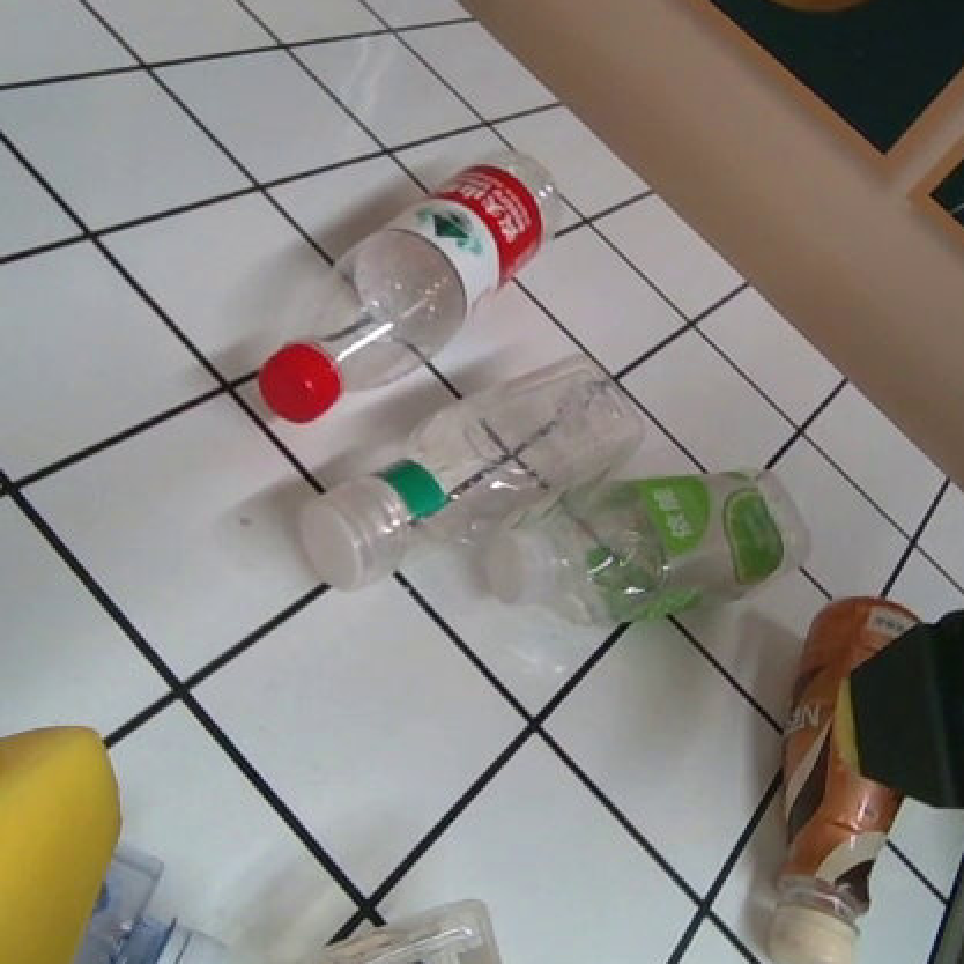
Should the end effector go left or right so it's aligned with the orange-labelled bottle at (840, 812)? Format: JSON
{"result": "right"}
What is the distance between the camera and the orange-labelled bottle at (840, 812) in millimetres? Format: JSON
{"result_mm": 381}
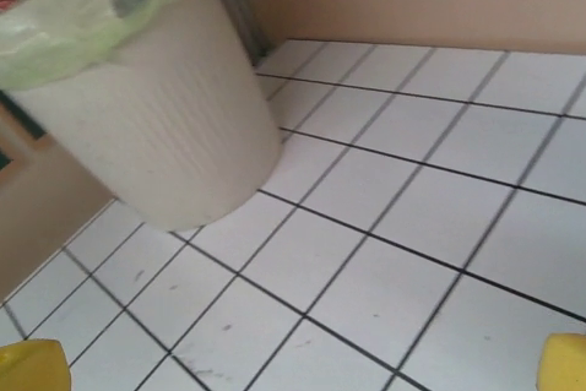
Should the end effector go left or right so it's aligned with the bin at (124, 56)? Format: JSON
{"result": "left"}
What is the distance between the camera and the bin at (124, 56) in millimetres? Format: JSON
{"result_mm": 424}
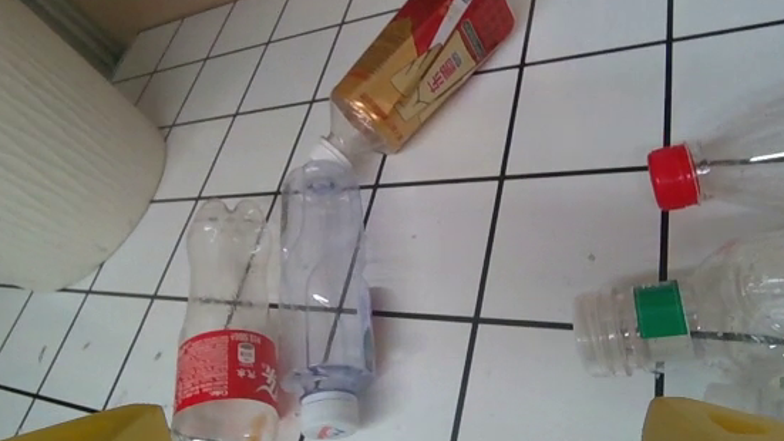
Should the end effector go left or right so it's aligned with the red-labelled bottle at (224, 424)? Format: JSON
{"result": "left"}
What is the distance between the camera and the red-labelled bottle at (224, 424) in millimetres? Format: JSON
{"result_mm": 321}
